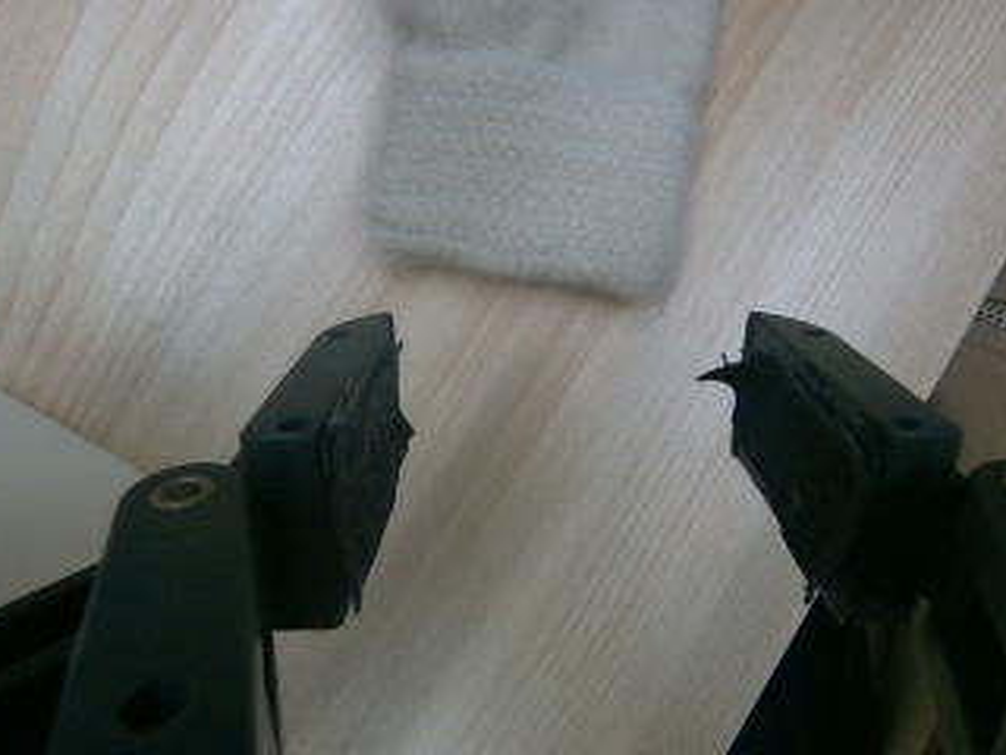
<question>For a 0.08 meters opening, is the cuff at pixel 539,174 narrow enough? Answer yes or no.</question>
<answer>yes</answer>
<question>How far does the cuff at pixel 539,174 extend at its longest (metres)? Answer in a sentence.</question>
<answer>I'd say 0.076 meters.</answer>
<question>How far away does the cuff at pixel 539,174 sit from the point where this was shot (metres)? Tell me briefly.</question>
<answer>Looks like 0.162 meters.</answer>
